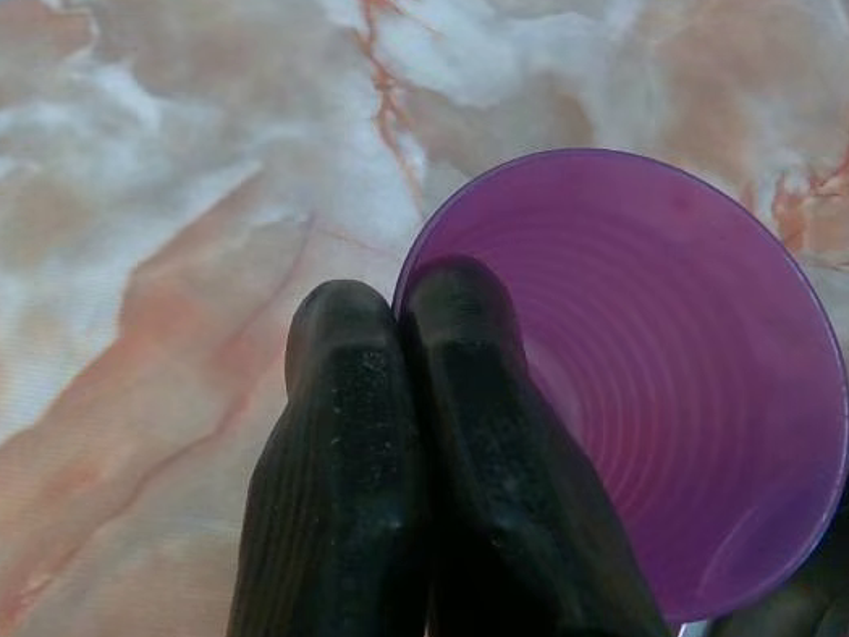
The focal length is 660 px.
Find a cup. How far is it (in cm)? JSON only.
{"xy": [668, 372], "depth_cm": 13.7}
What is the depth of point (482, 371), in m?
0.072
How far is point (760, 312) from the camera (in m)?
0.121
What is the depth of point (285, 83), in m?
0.230
